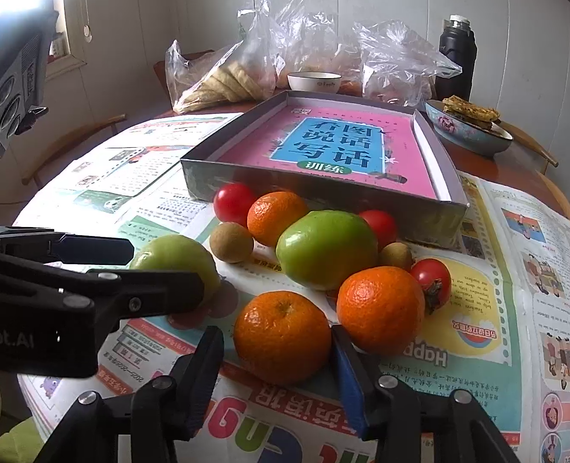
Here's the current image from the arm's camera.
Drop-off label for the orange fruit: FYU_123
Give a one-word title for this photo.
Fruits
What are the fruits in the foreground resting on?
They are resting on a table covering printed with colorful text and pictures.
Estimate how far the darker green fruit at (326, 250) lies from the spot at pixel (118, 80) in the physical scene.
about 129.8 cm
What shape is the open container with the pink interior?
It is rectangular.
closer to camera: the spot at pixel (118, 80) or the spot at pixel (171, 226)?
the spot at pixel (171, 226)
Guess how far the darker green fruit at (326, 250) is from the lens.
about 12.7 cm
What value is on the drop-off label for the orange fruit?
FYU_123
